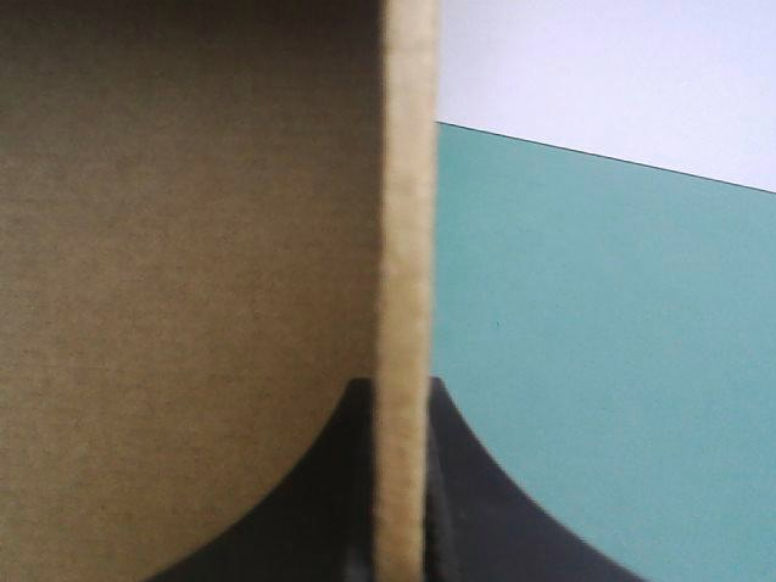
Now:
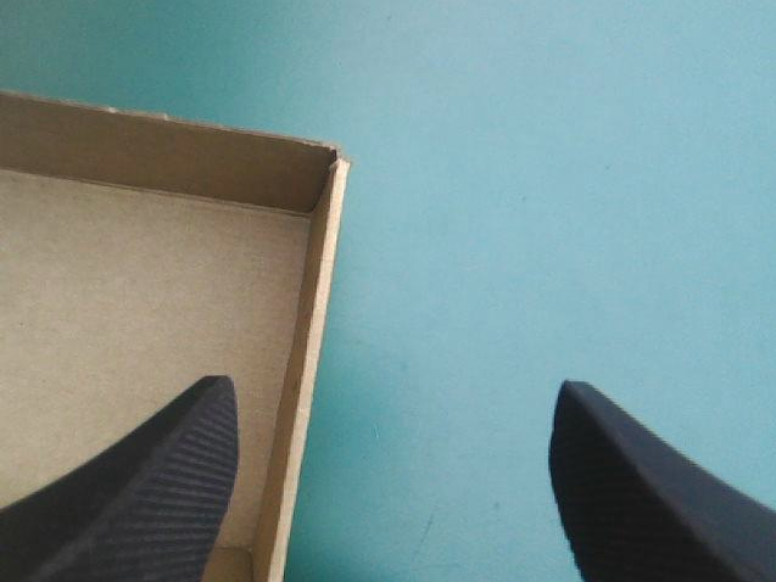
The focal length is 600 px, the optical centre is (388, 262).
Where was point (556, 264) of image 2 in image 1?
[522, 369]
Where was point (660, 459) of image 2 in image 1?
on the gripper
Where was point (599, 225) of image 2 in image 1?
[553, 345]
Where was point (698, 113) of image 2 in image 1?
[624, 278]
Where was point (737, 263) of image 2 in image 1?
[656, 377]
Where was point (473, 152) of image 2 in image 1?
[469, 295]
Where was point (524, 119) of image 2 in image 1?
[503, 277]
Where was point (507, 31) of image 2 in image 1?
[494, 226]
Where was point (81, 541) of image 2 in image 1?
on the gripper
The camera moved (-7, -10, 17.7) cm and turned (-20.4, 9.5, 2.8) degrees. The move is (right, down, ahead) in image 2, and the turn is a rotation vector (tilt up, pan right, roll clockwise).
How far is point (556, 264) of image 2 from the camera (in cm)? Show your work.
Match in image 1: (522, 369)
Lens distortion: small
With the camera's turn undone = (522, 369) rotated by (20.4, -9.5, -2.8) degrees = (419, 149)
Parallax in x = 419 - 556 = -137 px
Pixels from centre = 419 - 388 = 31 px
Depth = (focal length * move right - pixels from centre * move ahead) / parallax = (600 * (-7) - 31 * 17.7) / (-137) = (-4200 - 548.7) / (-137) = -4748.7 / (-137) = 34.7 cm
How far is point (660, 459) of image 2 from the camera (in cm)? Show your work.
Match in image 1: it moves with the camera, so can't triangulate
Depth: about 8.9 cm
